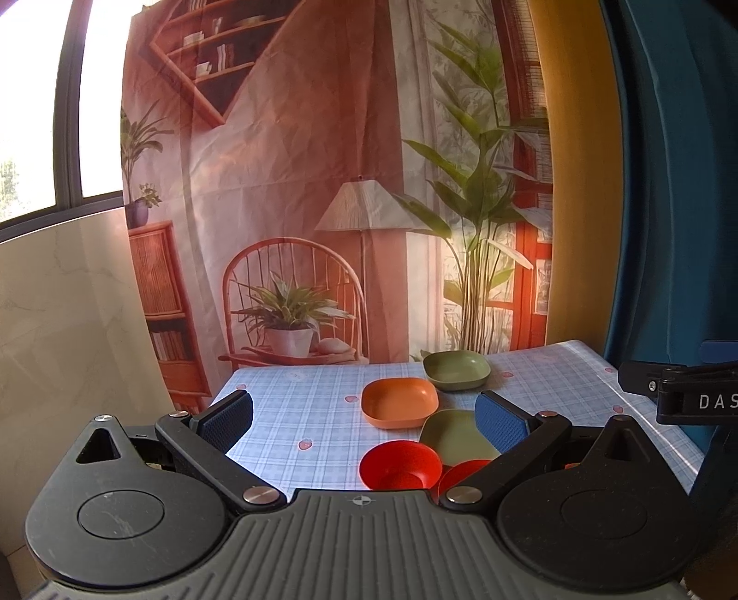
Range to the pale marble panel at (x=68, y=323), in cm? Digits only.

78.9

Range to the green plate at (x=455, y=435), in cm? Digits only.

54.4

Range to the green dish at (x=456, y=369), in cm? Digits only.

75.9

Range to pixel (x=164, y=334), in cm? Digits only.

96.7

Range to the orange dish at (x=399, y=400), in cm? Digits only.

66.3

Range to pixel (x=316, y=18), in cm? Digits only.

61.6

